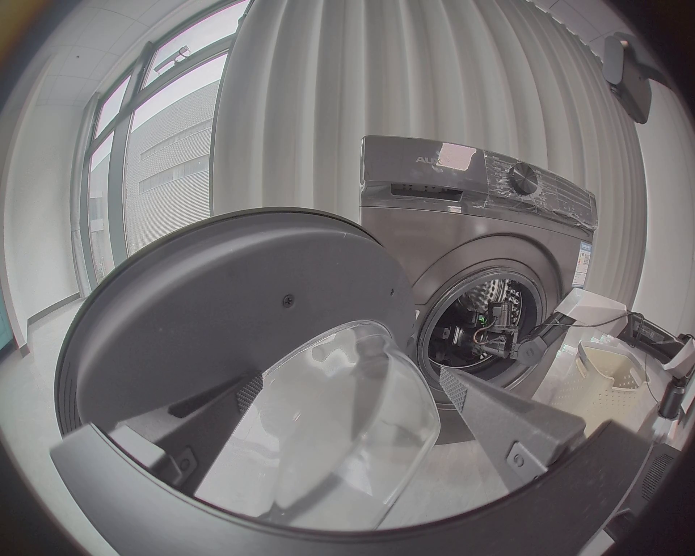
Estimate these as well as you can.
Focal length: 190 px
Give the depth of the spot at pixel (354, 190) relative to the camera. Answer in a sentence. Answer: The spot at pixel (354, 190) sits about 69.2 centimetres away.
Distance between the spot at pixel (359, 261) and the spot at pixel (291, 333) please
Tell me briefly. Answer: Around 7.3 centimetres.
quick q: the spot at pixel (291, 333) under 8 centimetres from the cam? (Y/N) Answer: N.
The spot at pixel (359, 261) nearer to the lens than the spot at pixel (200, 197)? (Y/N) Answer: Y.
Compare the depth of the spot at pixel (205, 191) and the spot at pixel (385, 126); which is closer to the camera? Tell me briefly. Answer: The spot at pixel (385, 126).
